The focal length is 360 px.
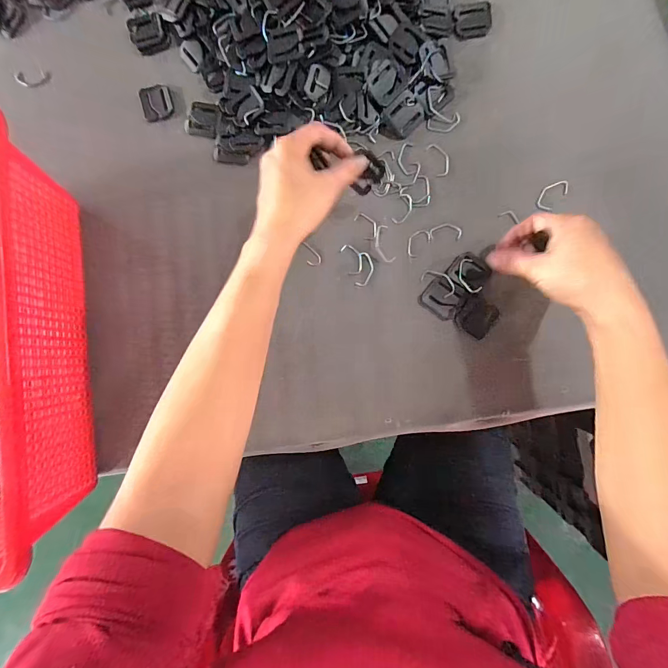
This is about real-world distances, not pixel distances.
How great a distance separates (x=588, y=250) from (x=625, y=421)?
12.7 centimetres

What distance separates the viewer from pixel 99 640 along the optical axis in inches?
6.47

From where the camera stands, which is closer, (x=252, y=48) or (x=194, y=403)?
(x=194, y=403)

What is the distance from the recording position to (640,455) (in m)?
0.252

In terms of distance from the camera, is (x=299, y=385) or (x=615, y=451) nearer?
(x=615, y=451)

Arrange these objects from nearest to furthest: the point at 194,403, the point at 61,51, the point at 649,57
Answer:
the point at 194,403, the point at 649,57, the point at 61,51

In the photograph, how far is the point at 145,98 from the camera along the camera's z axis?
404mm

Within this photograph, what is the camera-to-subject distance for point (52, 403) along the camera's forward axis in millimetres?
322

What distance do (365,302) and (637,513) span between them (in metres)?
0.268

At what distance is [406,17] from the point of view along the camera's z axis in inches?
14.97

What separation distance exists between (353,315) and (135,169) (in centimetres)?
29.0

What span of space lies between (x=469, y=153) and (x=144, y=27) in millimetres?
390

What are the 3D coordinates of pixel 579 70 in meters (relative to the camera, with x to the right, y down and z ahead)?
(0.266, -0.286, 0.393)

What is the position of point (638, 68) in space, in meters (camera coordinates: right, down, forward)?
(0.313, -0.272, 0.372)

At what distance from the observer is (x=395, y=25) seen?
37.9 centimetres

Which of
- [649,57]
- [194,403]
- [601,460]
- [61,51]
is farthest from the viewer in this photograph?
[61,51]

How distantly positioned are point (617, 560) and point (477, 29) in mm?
507

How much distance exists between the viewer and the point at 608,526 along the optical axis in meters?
0.273

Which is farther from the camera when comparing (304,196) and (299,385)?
(299,385)

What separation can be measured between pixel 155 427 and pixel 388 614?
0.212 metres

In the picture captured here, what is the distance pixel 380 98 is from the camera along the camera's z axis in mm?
377

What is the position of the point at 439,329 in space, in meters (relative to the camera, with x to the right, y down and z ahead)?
(0.108, -0.004, 0.374)

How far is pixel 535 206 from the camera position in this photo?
0.373 m
